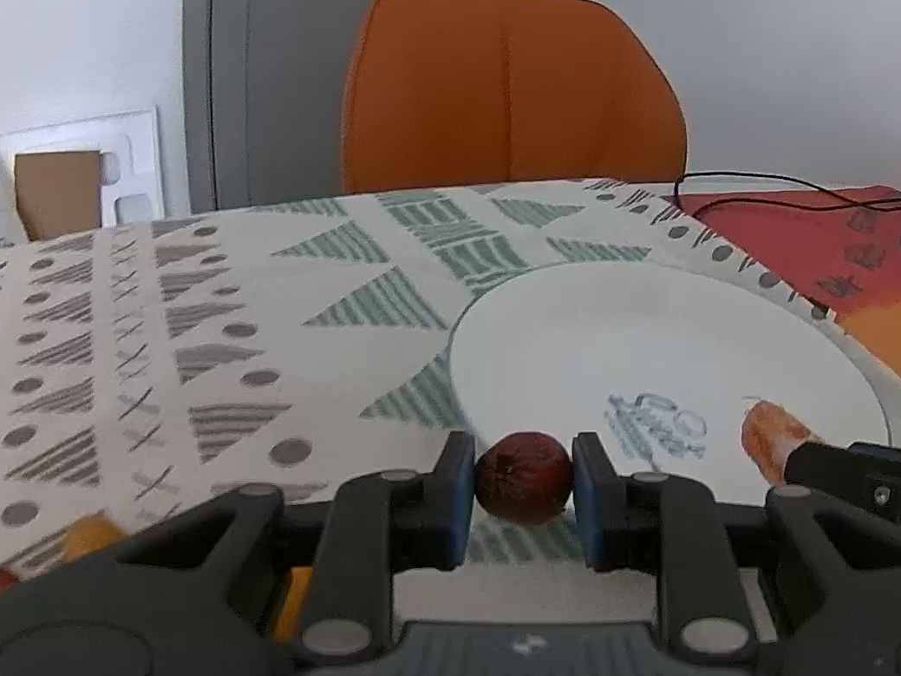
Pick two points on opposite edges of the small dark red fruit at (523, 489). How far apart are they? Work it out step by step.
Actual size ≈ 1.9 cm
Endpoints: (523, 432), (523, 523)
Size in the image = 523 - 432 = 91 px
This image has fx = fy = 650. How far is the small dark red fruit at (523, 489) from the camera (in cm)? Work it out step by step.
Depth = focal length * actual size / size in the image = 650 * 1.9 / 91 = 13.6 cm
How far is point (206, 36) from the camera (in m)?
1.35
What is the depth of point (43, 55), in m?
1.15
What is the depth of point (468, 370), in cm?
27.5
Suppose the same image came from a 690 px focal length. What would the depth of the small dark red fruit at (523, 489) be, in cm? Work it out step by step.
Depth = focal length * actual size / size in the image = 690 * 1.9 / 91 = 14.4 cm
